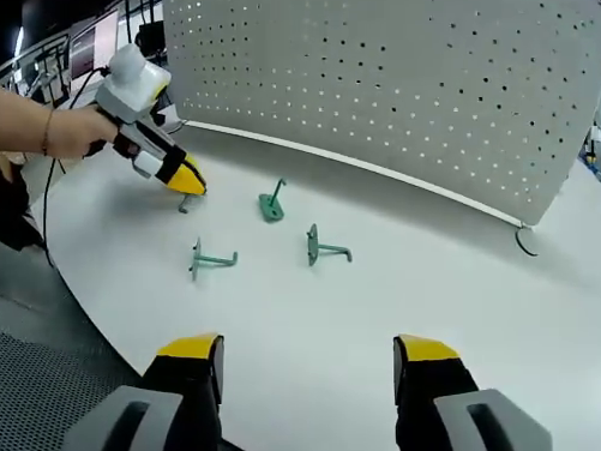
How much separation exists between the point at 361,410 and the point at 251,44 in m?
0.455

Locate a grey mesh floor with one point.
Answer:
(14,331)

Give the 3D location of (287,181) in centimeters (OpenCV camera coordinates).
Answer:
(-1.8, -5.9, 33.8)

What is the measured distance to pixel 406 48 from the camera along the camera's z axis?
0.734ft

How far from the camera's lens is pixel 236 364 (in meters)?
0.175

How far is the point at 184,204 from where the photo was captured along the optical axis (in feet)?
0.998

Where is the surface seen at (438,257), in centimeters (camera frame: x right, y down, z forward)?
(15.2, 3.6, 25.0)

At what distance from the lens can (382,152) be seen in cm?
33.5

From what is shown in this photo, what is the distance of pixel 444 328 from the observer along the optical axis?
0.631 ft

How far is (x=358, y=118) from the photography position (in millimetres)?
318

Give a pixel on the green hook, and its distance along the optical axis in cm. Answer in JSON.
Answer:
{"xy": [185, 203], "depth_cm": 30.6}

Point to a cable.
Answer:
(522,244)

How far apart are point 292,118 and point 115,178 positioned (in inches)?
12.79

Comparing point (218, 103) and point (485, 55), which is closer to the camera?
point (485, 55)

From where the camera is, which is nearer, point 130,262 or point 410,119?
point 130,262

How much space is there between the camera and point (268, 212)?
11.17 inches

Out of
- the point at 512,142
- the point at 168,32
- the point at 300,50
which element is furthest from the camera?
the point at 168,32

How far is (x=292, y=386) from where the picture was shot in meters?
0.164

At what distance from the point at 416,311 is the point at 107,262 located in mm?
339

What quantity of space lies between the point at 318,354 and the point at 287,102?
1.103ft
